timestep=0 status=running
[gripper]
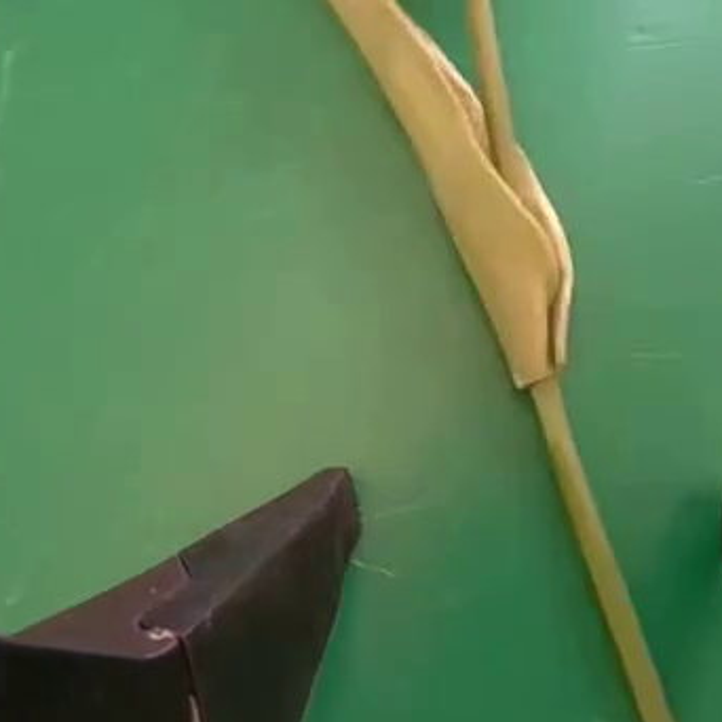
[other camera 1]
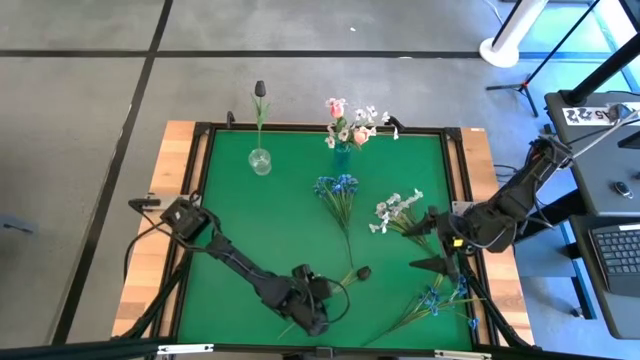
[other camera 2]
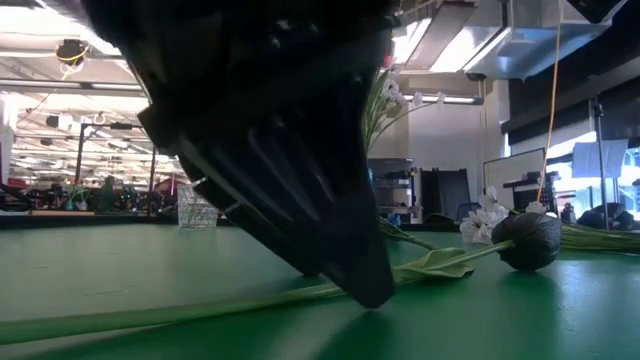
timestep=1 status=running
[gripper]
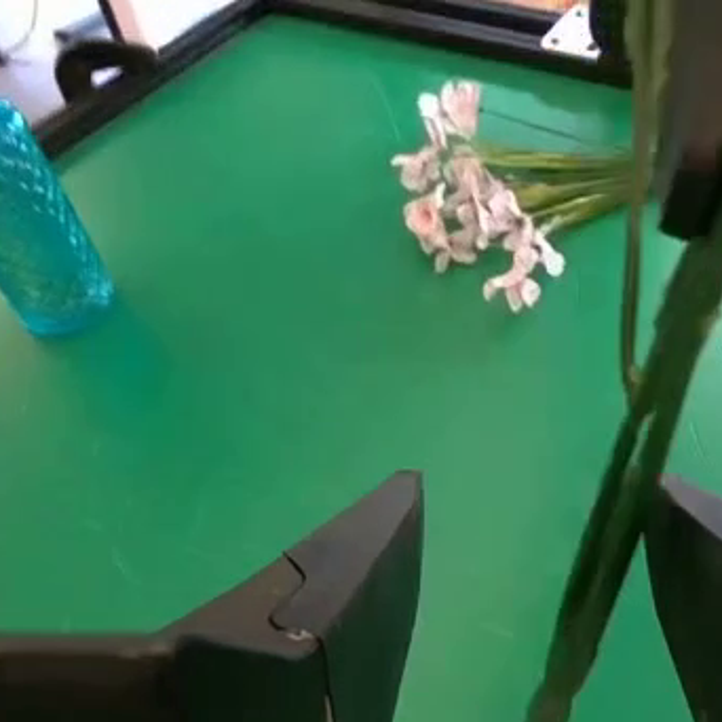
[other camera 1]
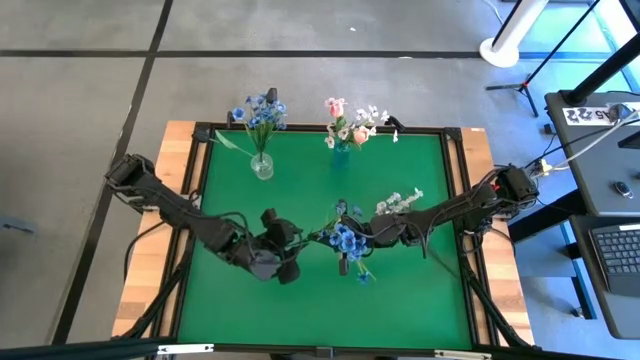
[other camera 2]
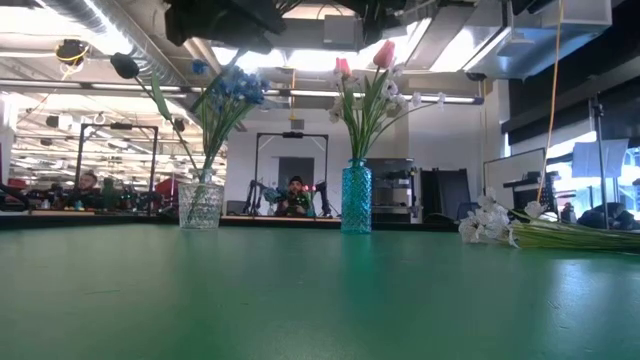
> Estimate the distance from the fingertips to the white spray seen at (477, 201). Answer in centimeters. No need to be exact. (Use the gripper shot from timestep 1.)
33
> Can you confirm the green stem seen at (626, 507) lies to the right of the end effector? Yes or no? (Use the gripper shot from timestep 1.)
Yes.
